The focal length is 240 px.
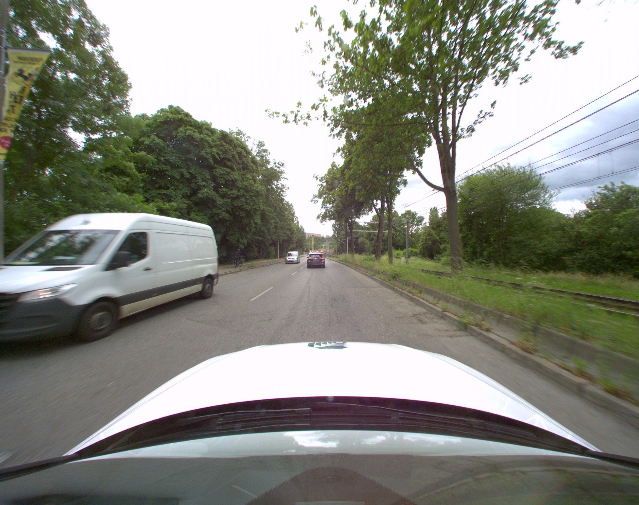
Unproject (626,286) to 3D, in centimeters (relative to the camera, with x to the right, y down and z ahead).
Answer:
(1617, 187, 1279)

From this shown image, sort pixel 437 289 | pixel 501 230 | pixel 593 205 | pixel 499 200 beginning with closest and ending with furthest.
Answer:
1. pixel 437 289
2. pixel 593 205
3. pixel 499 200
4. pixel 501 230

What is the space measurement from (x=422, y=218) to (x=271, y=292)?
6265 centimetres

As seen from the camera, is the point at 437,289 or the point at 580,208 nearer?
the point at 437,289

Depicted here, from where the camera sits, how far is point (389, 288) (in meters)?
9.86

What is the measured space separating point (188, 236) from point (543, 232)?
30743 millimetres

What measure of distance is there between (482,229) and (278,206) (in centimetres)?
3100

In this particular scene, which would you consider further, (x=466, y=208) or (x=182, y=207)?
(x=466, y=208)

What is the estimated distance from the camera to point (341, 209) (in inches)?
960

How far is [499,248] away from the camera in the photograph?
24.5 meters

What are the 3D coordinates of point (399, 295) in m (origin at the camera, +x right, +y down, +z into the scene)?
(2.62, 1.51, 8.33)

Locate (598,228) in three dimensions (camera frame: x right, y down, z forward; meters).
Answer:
(17.00, -1.39, 14.79)

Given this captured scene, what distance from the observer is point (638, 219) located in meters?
12.9

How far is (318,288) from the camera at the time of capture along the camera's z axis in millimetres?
9911

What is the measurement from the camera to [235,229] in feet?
79.2

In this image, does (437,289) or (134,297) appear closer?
(134,297)

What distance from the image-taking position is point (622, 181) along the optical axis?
1462cm

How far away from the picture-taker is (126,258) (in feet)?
17.4

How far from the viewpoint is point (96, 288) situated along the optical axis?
458 centimetres

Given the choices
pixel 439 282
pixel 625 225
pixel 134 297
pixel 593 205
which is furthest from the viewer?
pixel 593 205

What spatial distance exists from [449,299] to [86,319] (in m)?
7.70

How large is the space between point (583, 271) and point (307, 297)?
18.2m

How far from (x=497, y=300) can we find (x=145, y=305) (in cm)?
762
